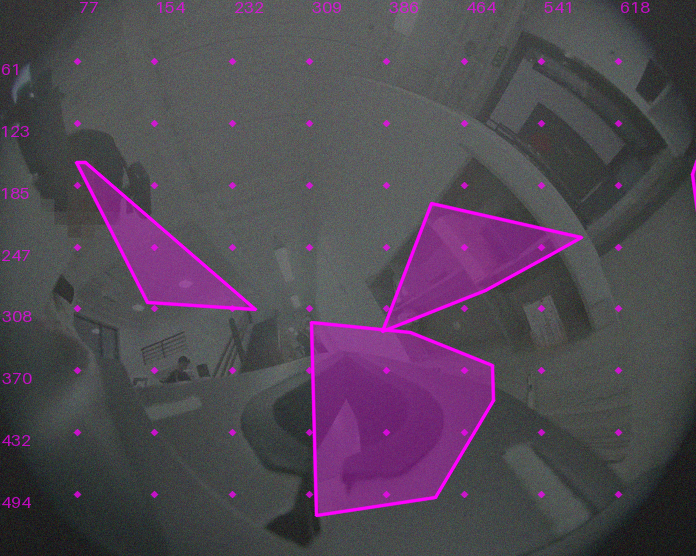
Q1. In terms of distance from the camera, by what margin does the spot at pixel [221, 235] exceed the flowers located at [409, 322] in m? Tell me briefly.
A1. About 0.85 metres further away.

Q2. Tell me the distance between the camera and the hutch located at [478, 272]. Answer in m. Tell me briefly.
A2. The hutch located at [478, 272] sits about 0.40 metres away.

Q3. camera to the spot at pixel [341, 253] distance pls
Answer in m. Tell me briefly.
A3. Roughly 1.74 metres from the viewpoint.

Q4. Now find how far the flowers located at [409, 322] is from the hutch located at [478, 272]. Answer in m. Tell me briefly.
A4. approx 0.53 metres

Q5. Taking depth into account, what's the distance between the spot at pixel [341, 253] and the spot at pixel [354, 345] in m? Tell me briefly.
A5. 1.76 metres

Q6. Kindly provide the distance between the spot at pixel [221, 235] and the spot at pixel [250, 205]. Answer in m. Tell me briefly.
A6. Just about 0.52 metres.

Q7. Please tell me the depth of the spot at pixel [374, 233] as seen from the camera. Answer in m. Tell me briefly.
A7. Maybe 1.08 metres.

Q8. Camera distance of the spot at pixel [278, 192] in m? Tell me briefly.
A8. That's 1.87 metres.

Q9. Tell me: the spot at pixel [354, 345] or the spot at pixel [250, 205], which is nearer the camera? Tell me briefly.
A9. Going with the spot at pixel [250, 205].

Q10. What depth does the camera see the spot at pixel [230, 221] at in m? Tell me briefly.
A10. Its depth is about 1.81 metres.

